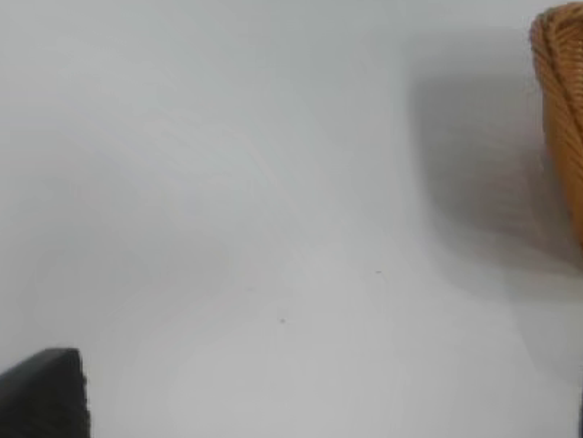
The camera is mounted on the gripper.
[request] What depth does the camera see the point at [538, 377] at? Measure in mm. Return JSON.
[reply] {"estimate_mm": 404}
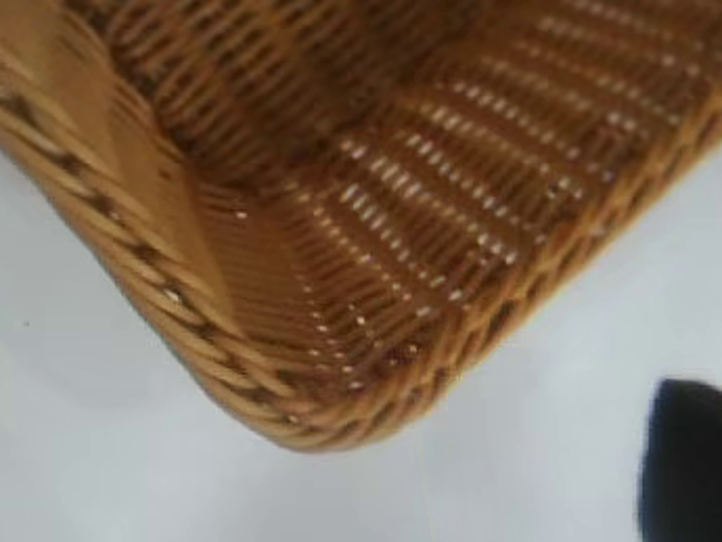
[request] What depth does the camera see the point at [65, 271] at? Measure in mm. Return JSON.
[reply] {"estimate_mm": 307}
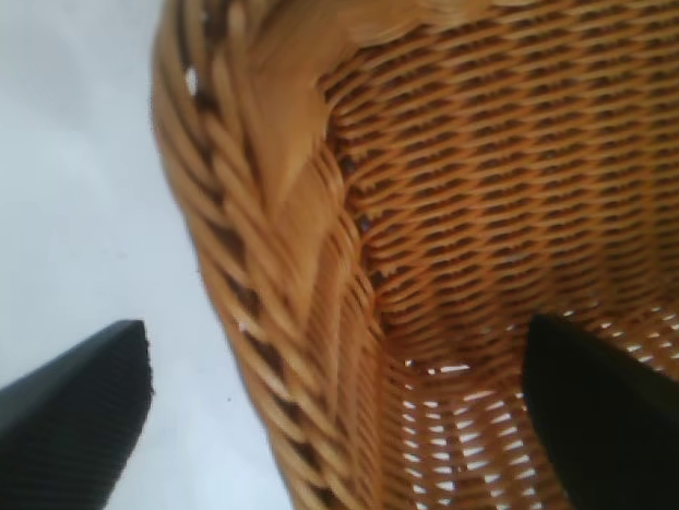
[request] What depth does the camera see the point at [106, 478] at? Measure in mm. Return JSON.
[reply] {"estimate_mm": 106}
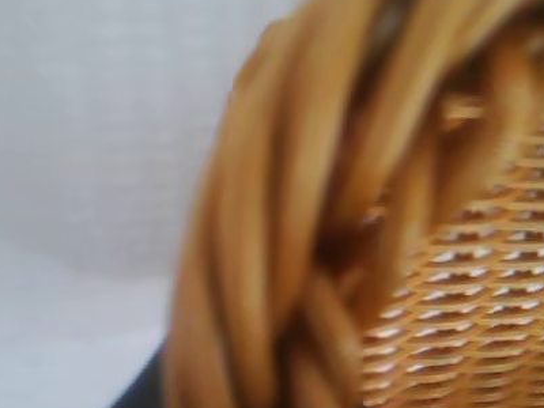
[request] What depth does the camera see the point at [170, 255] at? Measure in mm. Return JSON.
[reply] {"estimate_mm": 217}
